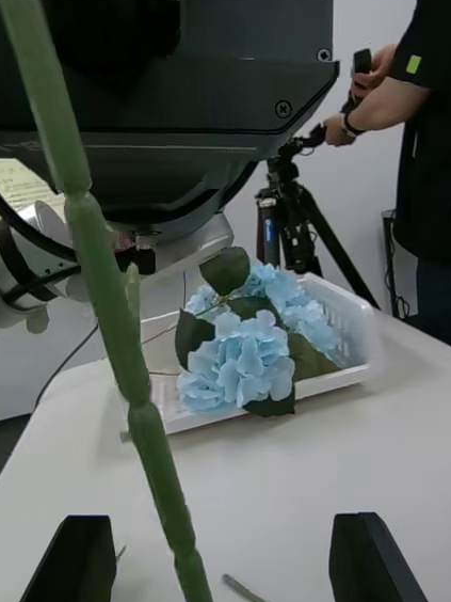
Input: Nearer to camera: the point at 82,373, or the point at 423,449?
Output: point at 423,449
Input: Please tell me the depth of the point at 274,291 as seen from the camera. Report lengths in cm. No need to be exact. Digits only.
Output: 71
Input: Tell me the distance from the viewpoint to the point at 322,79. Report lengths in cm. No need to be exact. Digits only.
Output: 11
